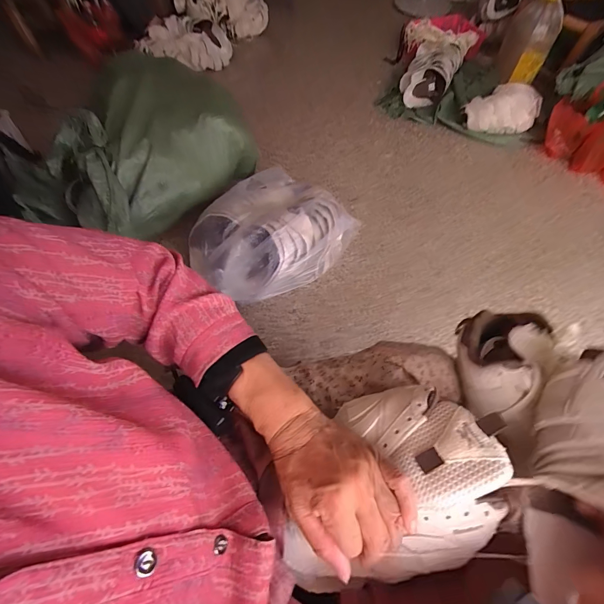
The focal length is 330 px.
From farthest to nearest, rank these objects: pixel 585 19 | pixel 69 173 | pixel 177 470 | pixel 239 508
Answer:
pixel 585 19, pixel 69 173, pixel 239 508, pixel 177 470

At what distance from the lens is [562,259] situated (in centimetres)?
106.4

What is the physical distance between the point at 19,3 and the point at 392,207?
6.267 feet

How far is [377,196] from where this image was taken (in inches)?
46.28

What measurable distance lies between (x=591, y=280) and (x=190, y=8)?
1.75 meters

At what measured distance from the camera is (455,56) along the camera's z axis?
1436 mm

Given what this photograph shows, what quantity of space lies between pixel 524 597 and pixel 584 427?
14.4cm

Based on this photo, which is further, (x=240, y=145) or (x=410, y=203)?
(x=410, y=203)

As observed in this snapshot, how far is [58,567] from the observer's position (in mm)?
156

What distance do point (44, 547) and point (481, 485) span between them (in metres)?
0.28

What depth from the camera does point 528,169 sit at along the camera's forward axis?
127.9cm

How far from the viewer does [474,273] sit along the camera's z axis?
102.0 centimetres

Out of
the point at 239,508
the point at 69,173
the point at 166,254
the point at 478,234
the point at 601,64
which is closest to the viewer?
the point at 239,508

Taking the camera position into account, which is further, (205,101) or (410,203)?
(410,203)

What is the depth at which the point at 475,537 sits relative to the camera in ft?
0.89

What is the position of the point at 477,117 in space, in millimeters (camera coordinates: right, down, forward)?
(701, -738, 1335)

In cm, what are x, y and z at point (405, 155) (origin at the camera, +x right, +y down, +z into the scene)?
(39.8, -56.4, 128.8)

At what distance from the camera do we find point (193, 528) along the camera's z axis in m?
0.21

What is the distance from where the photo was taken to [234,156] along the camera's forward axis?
3.482 ft

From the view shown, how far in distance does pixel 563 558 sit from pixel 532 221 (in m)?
1.15

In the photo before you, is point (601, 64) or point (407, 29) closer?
point (601, 64)

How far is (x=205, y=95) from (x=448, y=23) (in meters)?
1.33

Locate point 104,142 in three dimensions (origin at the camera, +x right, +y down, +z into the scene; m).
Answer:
(-0.530, -0.430, 0.898)
